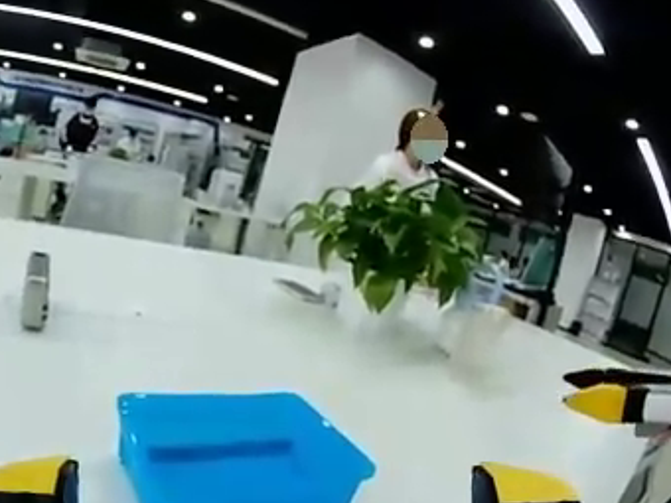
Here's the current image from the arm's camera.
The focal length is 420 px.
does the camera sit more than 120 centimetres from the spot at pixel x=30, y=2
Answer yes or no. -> Yes
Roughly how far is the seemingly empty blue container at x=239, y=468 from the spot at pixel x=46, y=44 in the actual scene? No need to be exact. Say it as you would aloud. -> Five hundred eighty-four centimetres
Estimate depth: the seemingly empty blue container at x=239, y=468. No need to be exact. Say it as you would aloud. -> Thirty-one centimetres
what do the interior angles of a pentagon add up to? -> The interior angles of a pentagon add up to 540 degrees.
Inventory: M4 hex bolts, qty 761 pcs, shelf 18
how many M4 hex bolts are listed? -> The inventory lists 761 pcs of M4 hex bolts.
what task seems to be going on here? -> probably tabletop pick-and-place
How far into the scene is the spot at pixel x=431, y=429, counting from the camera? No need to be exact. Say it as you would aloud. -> Forty-nine centimetres
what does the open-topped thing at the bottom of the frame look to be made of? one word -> plastic
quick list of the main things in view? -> blue bin, leafy plant, small grey object, white table, yellow-tipped grippers, people, office furniture
